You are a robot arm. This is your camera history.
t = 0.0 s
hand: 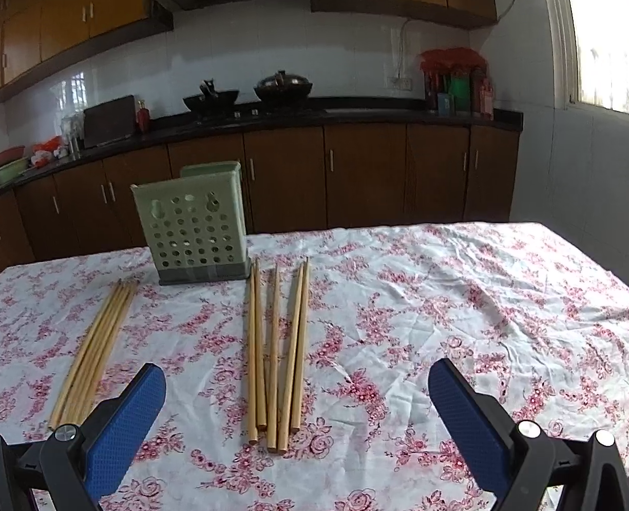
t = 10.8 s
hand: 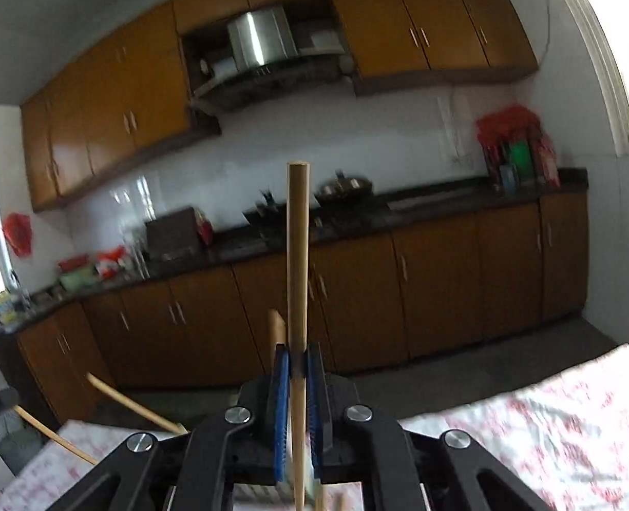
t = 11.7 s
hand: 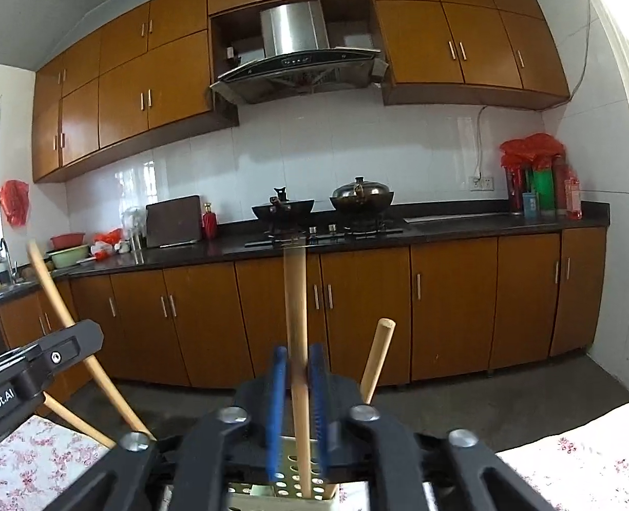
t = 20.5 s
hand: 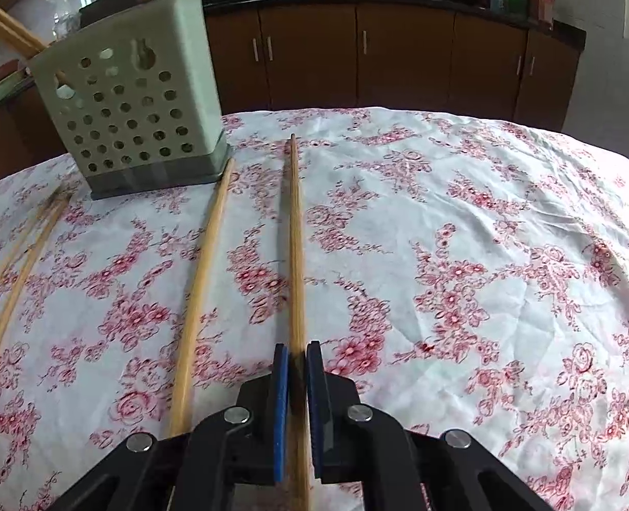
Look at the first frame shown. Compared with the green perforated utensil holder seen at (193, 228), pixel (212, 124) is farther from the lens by 106 centimetres.
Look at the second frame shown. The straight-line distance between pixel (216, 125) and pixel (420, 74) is 128 centimetres.
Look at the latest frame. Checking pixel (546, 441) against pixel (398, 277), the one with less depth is pixel (546, 441).
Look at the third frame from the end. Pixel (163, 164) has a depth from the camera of 200 centimetres.
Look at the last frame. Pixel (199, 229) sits 19 centimetres from the camera.
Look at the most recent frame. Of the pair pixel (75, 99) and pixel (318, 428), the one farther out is pixel (75, 99).
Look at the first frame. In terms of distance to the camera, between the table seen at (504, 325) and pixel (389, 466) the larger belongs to the table seen at (504, 325).
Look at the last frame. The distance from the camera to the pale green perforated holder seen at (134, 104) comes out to 18 centimetres.
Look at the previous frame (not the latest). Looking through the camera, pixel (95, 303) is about 151 centimetres away.
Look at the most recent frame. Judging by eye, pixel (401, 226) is 19 centimetres from the camera.
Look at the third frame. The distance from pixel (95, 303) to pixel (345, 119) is 184 centimetres.
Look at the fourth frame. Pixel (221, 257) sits 17 centimetres from the camera.
